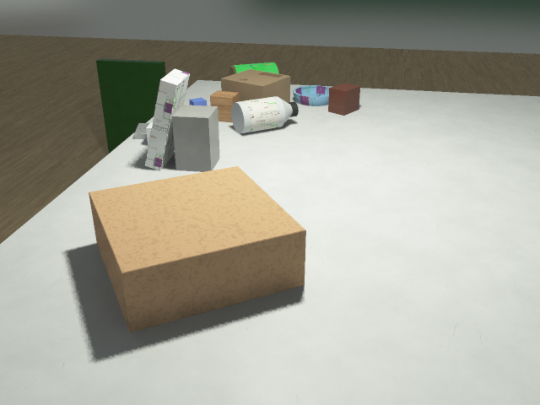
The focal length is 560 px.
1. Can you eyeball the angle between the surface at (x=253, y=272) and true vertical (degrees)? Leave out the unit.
0
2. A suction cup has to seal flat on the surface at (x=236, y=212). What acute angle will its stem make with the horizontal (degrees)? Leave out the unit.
90
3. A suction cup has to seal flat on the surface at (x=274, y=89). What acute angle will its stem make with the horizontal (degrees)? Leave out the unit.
0
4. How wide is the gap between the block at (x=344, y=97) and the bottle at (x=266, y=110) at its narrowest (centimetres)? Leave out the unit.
11
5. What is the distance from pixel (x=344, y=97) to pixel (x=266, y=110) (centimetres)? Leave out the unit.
20
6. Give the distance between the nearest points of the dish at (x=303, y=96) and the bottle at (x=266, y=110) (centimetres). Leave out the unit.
11
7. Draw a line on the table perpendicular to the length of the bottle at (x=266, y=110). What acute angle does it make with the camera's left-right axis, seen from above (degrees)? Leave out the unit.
63
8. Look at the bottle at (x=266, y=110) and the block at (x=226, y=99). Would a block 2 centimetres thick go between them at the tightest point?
Yes
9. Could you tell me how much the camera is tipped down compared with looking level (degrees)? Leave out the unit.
27
